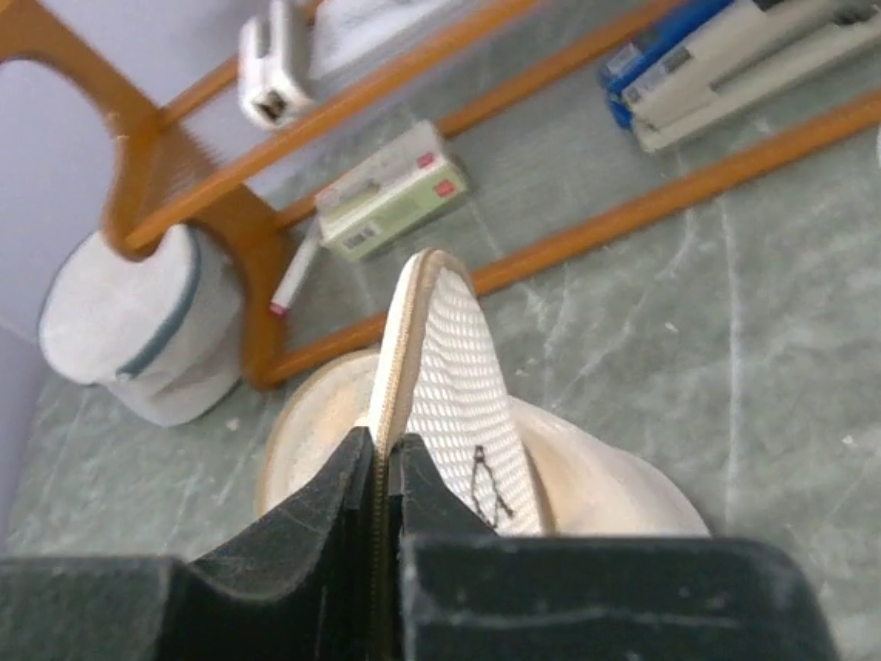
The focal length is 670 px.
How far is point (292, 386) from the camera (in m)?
0.537
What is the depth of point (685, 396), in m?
0.355
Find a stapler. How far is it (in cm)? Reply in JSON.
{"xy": [276, 99], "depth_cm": 39.6}
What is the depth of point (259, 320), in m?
0.550
